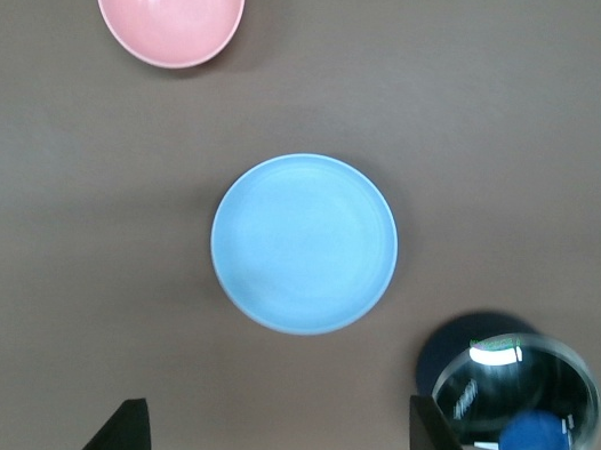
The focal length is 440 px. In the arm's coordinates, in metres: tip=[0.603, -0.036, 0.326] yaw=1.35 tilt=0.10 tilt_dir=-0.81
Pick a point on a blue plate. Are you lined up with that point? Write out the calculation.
Blue plate: pixel (304, 235)
Going straight down, the gripper lands at: (313, 237)
Gap right in the picture ≈ -0.009 m
Gap up in the picture ≈ 0.001 m
Picture right, in the arm's axes = (cos(yaw), sin(yaw)) = (cos(1.35), sin(1.35)) = (0.219, 0.976)
Picture up, in the arm's axes = (-sin(yaw), cos(yaw)) = (-0.976, 0.219)
Move = gap right × picture right + gap up × picture up = -0.009 × (0.219, 0.976) + 0.001 × (-0.976, 0.219) = (-0.003, -0.009) m
Target = tip + move = (0.603, -0.036) + (-0.003, -0.009) = (0.600, -0.045) m
Length of the move = √((-0.003)² + (-0.009)²) = 0.009 m
Lined up (within 0.02 m)? 0.009 < 0.02, so yes
